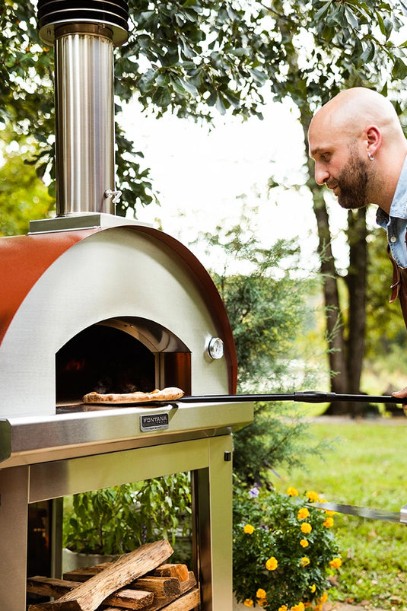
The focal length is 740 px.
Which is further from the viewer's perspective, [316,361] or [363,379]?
[363,379]

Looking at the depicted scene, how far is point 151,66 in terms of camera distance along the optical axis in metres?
3.46

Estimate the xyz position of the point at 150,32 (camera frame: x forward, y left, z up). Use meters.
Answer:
(3.46, 0.24, 1.23)

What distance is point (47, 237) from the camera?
2.36m

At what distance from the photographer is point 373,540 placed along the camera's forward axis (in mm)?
5428

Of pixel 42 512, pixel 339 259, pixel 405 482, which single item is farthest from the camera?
pixel 339 259

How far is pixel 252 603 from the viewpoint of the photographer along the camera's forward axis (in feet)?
10.8

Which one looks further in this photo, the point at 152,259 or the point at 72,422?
the point at 152,259

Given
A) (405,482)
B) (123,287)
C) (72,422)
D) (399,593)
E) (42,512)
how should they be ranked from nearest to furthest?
(72,422)
(123,287)
(42,512)
(399,593)
(405,482)

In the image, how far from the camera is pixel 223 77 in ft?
11.9

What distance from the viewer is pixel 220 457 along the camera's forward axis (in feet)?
9.41

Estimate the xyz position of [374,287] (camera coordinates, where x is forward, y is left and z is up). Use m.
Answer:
(15.45, -3.55, 0.37)

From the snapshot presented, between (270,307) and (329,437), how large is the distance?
5.53m

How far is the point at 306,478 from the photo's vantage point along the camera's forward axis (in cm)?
752

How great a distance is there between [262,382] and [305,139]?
17.1ft

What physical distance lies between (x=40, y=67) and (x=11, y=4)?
0.90 metres

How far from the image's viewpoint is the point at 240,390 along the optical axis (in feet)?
14.7

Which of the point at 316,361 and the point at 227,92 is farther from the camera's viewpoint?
the point at 316,361

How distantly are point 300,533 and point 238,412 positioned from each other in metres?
0.95

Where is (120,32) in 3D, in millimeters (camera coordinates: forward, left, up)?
(2912, 317, 1038)

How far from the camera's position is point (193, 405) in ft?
8.60

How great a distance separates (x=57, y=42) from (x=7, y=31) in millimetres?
2030

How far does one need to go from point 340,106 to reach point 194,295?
934 millimetres
